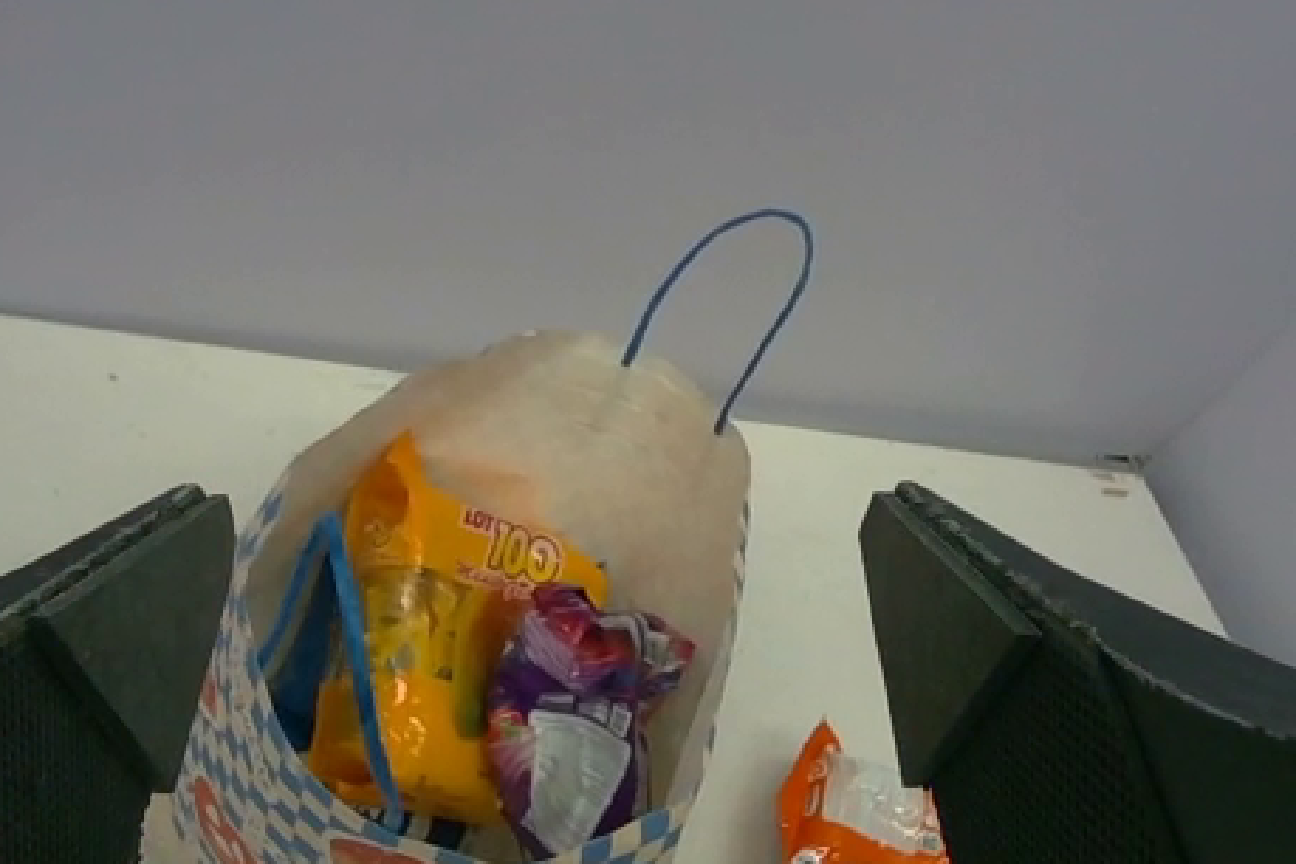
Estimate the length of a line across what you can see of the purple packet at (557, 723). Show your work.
True span ≈ 7.6 cm
Edge pixels: (488, 702), (645, 750)
Span in pixels = √((645 − 488)² + (750 − 702)²) = 164 px
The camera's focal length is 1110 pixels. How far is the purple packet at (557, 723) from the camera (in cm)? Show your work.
Depth = focal length × true span / span in pixels = 1110 × 7.6 / 164 = 51.4 cm
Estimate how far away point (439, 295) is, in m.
0.792
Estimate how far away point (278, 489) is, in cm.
41.6
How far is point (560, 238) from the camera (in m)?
0.768
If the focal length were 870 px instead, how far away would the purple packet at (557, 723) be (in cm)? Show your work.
Depth = focal length × true span / span in pixels = 870 × 7.6 / 164 = 40.3 cm
